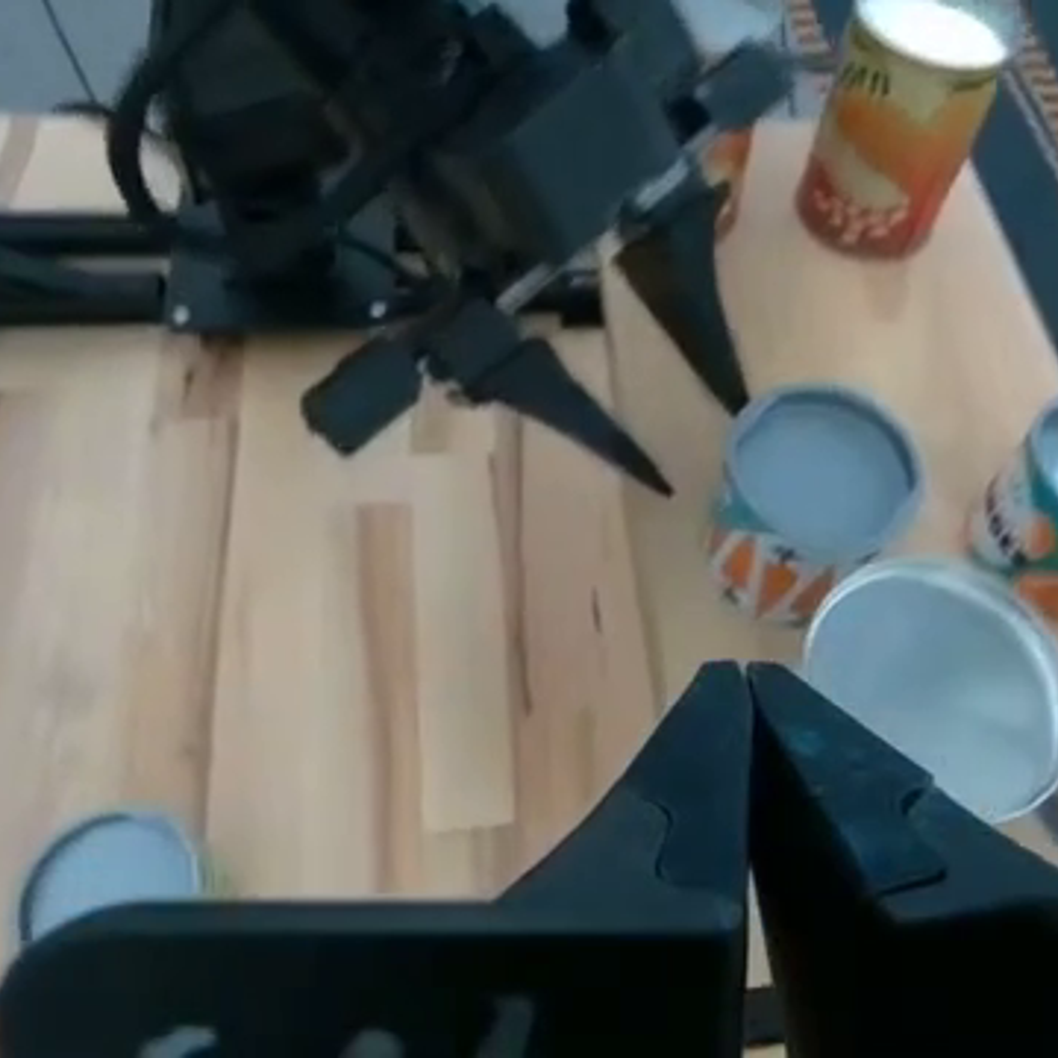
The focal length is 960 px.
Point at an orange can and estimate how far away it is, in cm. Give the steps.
Location: (903, 121)
Endpoints: (827, 101), (972, 150)
Span in pixels = √((972 − 827)² + (150 − 101)²) = 153 px
Physical span ≈ 6.2 cm
Depth = focal length × physical span / span in pixels = 960 × 6.2 / 153 = 38.9 cm
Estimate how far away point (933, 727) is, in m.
0.228
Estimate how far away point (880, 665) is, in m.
0.235
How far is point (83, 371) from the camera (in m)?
0.529
